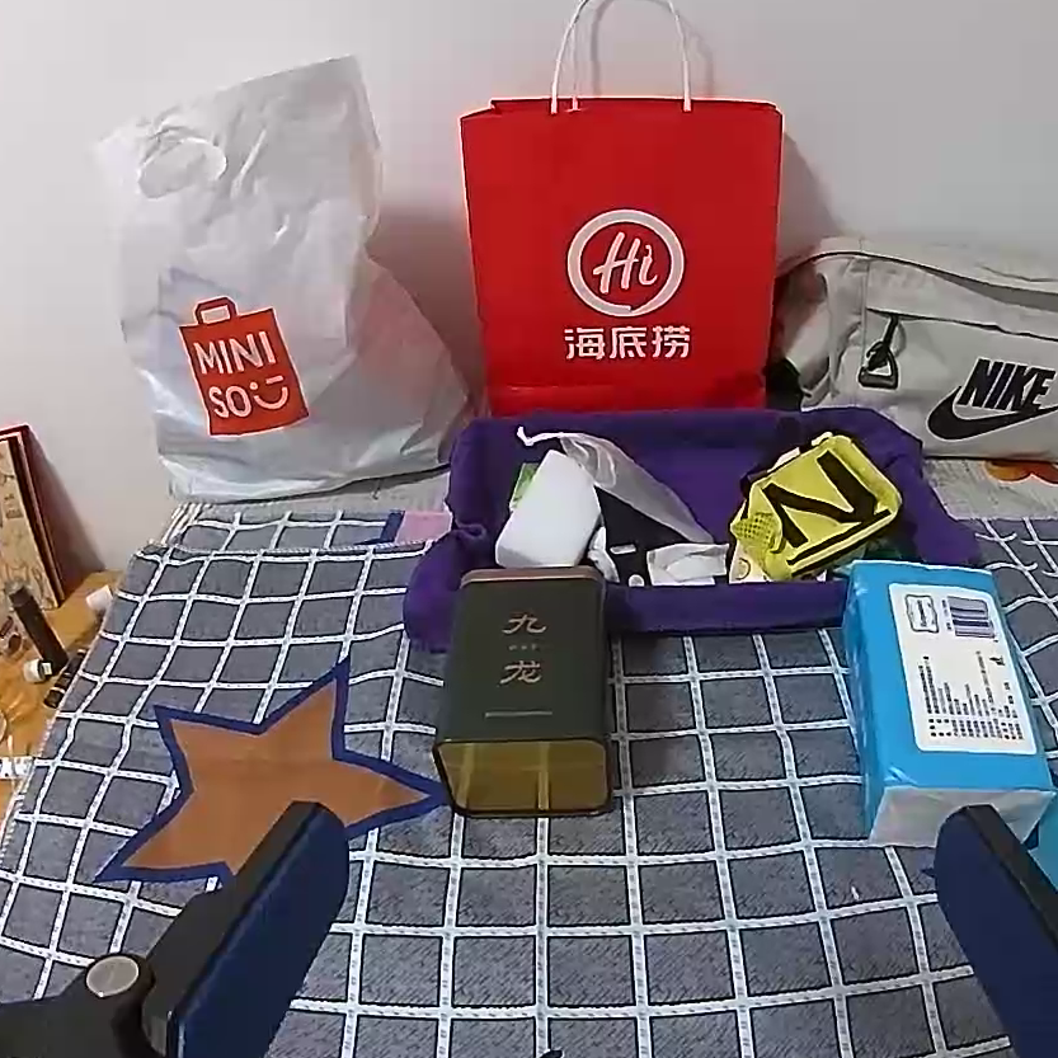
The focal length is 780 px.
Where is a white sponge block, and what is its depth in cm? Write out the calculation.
Position in the image: (551, 526)
Edges: (517, 502), (591, 537)
Apparent size = sqrt((591 - 517)**2 + (537 - 502)**2) = 82 px
Actual size ~ 5.3 cm
Depth = focal length * actual size / apparent size = 780 * 5.3 / 82 = 50.4 cm
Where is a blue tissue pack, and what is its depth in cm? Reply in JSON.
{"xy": [946, 727], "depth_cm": 34.9}
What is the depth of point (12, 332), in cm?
58.5
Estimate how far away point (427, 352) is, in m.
0.561
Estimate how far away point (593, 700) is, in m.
0.355
